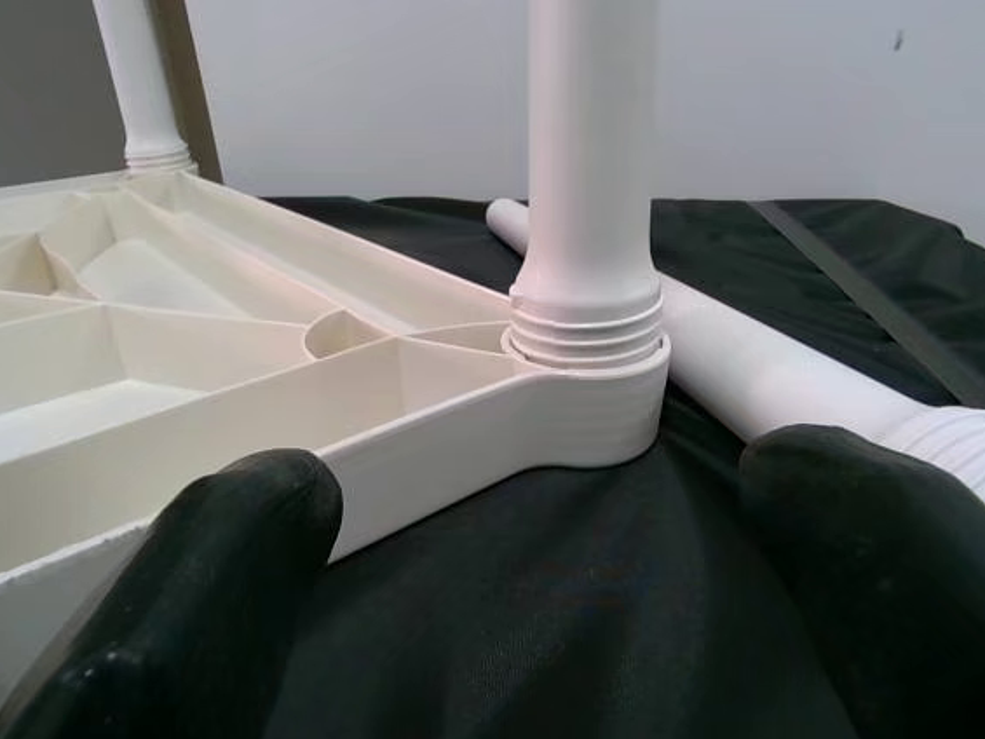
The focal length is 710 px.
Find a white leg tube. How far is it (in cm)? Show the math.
Pixel: (154, 143)
Endpoints: (115, 89), (166, 79)
Apparent size = sqrt((166 - 115)^2 + (89 - 79)^2) = 52 px
Physical size: about 3.5 cm
Depth = focal length * physical size / apparent size = 710 * 3.5 / 52 = 47.8 cm
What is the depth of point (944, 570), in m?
0.063
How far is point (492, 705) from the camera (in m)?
0.147
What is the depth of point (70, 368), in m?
0.262
